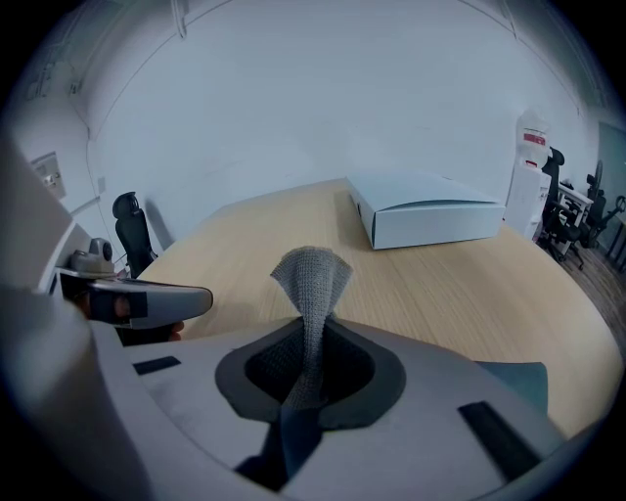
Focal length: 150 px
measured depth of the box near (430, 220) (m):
0.163
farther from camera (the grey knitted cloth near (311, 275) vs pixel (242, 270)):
pixel (242, 270)
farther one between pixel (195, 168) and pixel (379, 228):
pixel (195, 168)
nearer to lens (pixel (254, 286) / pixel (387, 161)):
pixel (254, 286)
